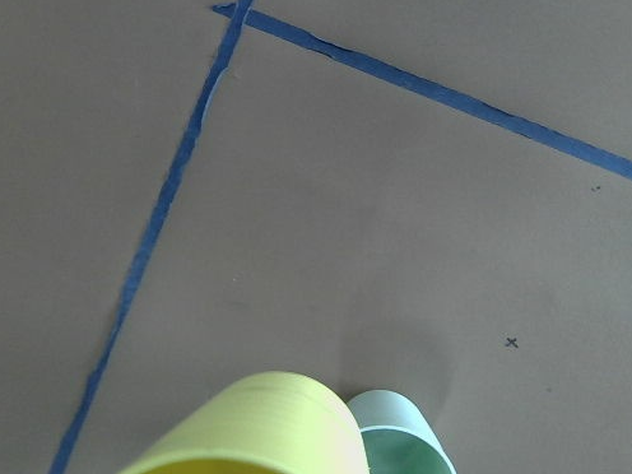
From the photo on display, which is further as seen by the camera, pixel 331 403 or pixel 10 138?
pixel 10 138

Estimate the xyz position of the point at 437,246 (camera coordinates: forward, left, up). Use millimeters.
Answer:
(365, -75, -6)

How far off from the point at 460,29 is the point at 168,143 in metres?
0.194

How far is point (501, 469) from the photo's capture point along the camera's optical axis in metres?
0.373

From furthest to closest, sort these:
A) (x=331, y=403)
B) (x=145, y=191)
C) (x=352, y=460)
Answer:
(x=145, y=191), (x=331, y=403), (x=352, y=460)

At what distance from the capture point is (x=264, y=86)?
366mm

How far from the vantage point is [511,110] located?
355mm

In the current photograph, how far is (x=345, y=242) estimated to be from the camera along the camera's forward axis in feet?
1.213

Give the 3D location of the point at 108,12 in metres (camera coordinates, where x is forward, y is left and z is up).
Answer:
(0.371, 0.131, 0.143)

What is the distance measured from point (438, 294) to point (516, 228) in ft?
0.204

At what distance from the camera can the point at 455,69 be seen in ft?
1.166

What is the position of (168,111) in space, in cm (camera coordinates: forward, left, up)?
(37.3, 9.3, 8.0)

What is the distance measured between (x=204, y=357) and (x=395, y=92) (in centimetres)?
20.8

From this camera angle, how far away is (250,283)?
378 millimetres

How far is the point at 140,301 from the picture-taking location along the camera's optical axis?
38.5 cm

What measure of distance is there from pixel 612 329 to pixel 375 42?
0.745ft

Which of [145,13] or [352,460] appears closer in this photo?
[352,460]

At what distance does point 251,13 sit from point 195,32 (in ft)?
0.122

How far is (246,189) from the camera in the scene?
0.373m

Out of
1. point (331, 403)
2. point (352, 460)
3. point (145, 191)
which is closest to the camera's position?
point (352, 460)

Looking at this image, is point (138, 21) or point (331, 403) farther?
point (138, 21)

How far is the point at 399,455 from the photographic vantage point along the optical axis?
0.355 m

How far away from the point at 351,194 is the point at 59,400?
0.238 meters
